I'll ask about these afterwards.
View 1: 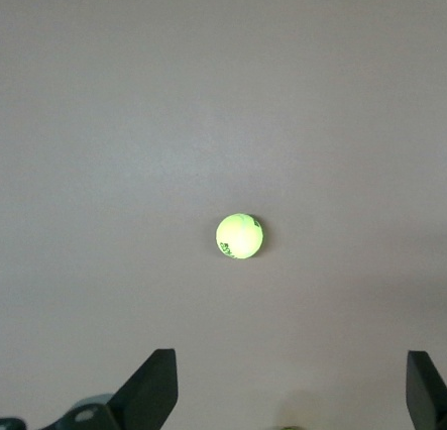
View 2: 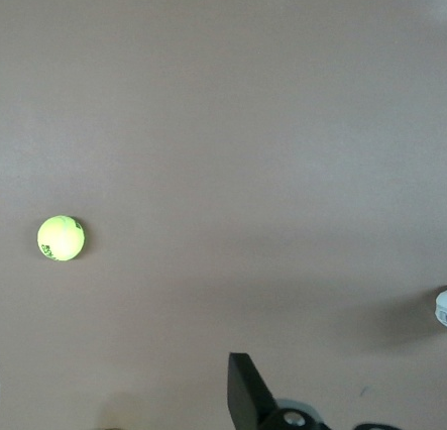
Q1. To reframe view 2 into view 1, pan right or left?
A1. Left.

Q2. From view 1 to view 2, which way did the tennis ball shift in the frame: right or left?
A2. Left.

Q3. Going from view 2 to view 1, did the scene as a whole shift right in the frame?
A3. Yes.

